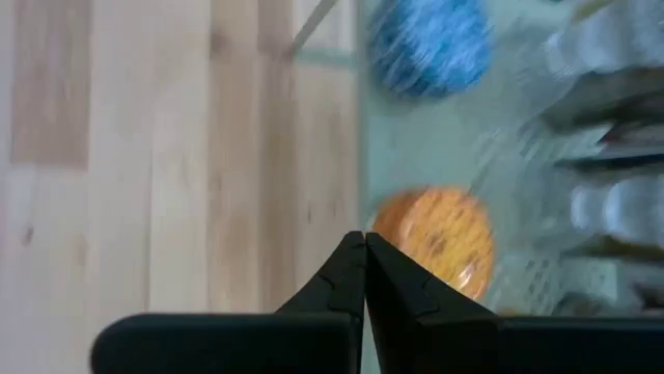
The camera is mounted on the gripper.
- point <299, 294> range from camera: 6.6 cm
- excess range of point <449, 150> relative to point <452, 196>: 5.3 cm
- more remote of point <464, 216> and point <466, 305>: point <464, 216>
- distance camera to point <158, 336>: 3.6 cm
- point <631, 336> depth from viewpoint: 3.5 cm
- d(point <299, 294>, point <158, 336>): 3.3 cm
